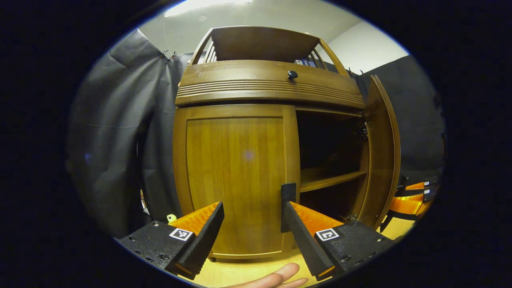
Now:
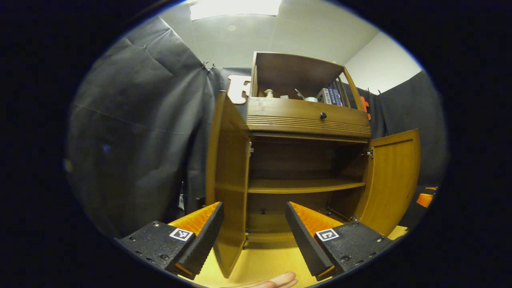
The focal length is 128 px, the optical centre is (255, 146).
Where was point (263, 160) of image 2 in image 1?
hidden
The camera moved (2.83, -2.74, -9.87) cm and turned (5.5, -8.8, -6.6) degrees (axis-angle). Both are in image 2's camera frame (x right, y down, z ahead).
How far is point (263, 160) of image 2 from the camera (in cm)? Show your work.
In image 1: hidden, so can't triangulate
Depth by eye ~ 68.7 cm
